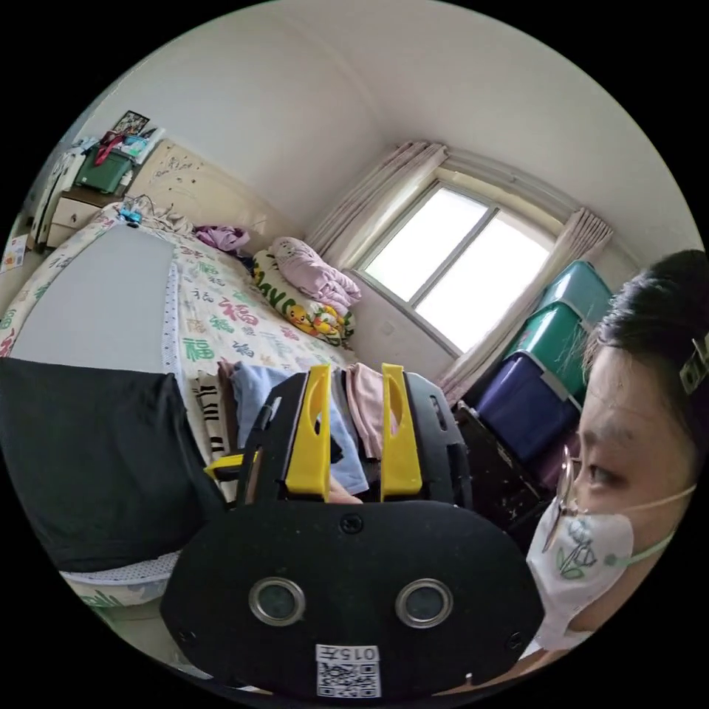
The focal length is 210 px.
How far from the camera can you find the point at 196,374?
0.495m

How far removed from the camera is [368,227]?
193.7 centimetres

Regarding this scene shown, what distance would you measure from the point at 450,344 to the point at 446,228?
1.344m

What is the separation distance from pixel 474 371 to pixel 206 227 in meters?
2.676

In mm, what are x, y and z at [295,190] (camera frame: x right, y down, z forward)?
(-766, -2095, 1972)

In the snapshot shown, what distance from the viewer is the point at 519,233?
4.856ft

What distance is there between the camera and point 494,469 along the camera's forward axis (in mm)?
754

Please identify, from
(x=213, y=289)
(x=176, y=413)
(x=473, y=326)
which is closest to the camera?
(x=176, y=413)

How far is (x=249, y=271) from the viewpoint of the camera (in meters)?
1.691

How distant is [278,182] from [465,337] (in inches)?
104.57

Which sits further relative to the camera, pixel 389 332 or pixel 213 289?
pixel 389 332

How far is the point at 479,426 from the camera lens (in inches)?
32.04

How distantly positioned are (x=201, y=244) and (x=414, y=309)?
2086 mm

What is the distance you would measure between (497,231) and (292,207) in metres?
2.417

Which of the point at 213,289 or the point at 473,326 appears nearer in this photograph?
the point at 213,289

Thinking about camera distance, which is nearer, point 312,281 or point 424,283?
point 312,281

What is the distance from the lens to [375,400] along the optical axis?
2.891 feet

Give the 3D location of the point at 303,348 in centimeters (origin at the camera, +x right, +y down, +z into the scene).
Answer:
(-32.1, -7.3, 122.2)

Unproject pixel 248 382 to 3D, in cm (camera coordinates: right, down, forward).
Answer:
(-27.5, 5.5, 48.0)

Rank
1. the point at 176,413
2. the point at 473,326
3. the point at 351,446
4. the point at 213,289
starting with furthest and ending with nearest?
the point at 473,326 > the point at 213,289 > the point at 351,446 > the point at 176,413

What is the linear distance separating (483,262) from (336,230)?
1.622 m

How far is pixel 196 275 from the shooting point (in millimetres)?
935

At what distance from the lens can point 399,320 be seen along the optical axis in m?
1.789
